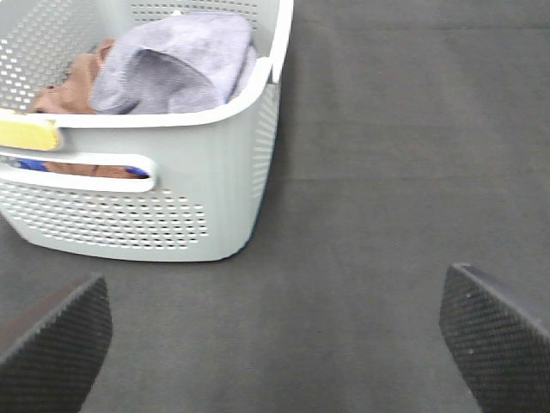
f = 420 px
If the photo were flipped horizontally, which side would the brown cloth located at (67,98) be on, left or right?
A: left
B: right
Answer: B
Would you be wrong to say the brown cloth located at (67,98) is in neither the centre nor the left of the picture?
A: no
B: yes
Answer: B
